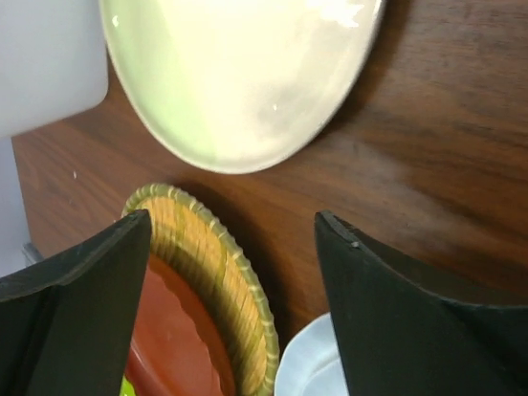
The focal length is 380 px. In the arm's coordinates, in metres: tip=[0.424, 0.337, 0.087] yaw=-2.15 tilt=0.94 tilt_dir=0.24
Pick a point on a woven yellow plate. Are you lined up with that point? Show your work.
Woven yellow plate: pixel (191, 240)
Spot straight below the gripper: (321, 181)
Gap right in the image ~ -0.097 m
Gap up in the image ~ -0.066 m
Image right, in the arm's axes = (cos(yaw), sin(yaw)) = (cos(-2.15), sin(-2.15)) = (-0.547, -0.837)
Image up, in the arm's axes = (-sin(yaw), cos(yaw)) = (0.837, -0.547)
Move = gap right * image right + gap up * image up = -0.097 * (-0.547, -0.837) + (-0.066) * (0.837, -0.547) = (-0.002, 0.117) m
Target = tip + move = (0.424, 0.337) + (-0.002, 0.117) = (0.422, 0.454) m
Distance to move = sqrt((-0.002)**2 + 0.117**2) = 0.117 m
Lined up (within 0.02 m)? 0.117 >= 0.02, so no
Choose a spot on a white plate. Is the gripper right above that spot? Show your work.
White plate: pixel (240, 36)
Spot straight below the gripper: (321, 181)
Gap right in the image ~ -0.046 m
Gap up in the image ~ 0.072 m
Image right, in the arm's axes = (cos(yaw), sin(yaw)) = (cos(-2.15), sin(-2.15)) = (-0.547, -0.837)
Image up, in the arm's axes = (-sin(yaw), cos(yaw)) = (0.837, -0.547)
Move = gap right * image right + gap up * image up = -0.046 * (-0.547, -0.837) + 0.072 * (0.837, -0.547) = (0.085, -0.001) m
Target = tip + move = (0.424, 0.337) + (0.085, -0.001) = (0.509, 0.336) m
Distance to move = sqrt(0.085**2 + (-0.001)**2) = 0.085 m
Lined up (within 0.02 m)? 0.085 >= 0.02, so no
